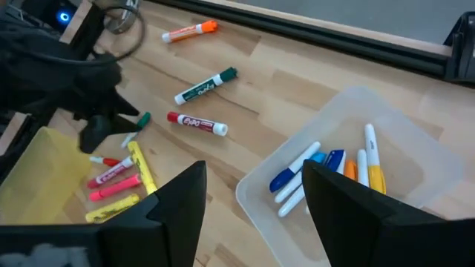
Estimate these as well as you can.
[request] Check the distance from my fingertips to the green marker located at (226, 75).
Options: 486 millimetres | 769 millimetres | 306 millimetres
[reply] 306 millimetres
